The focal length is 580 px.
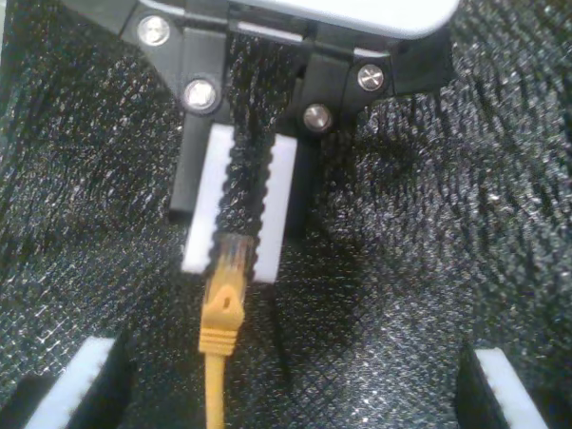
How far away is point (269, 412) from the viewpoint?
415 mm

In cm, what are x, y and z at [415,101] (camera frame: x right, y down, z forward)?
(9.9, -8.7, 44.1)

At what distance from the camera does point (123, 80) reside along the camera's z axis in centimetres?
45.6

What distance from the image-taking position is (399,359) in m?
0.416

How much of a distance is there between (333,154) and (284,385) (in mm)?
174

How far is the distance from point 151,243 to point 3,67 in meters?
0.189

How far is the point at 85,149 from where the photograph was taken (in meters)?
0.452

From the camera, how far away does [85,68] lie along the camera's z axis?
0.460m

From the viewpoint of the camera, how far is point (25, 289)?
44.2 centimetres

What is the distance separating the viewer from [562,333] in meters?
0.414

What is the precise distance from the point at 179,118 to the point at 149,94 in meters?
0.030

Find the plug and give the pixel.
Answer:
(228, 262)

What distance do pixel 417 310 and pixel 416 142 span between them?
0.126 metres

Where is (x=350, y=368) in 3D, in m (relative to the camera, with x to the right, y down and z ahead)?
(0.046, 0.111, 0.417)

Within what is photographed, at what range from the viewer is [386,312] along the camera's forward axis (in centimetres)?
42.2
